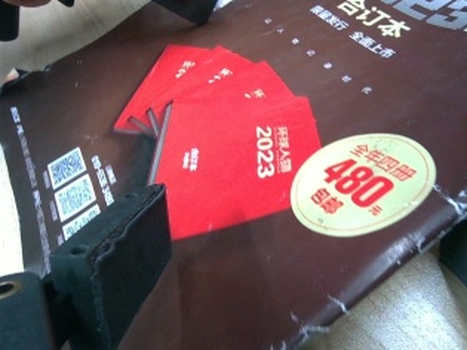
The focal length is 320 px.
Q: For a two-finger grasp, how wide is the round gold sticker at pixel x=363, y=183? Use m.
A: approx. 0.042 meters
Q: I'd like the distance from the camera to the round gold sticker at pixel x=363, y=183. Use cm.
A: approx. 9.2 centimeters
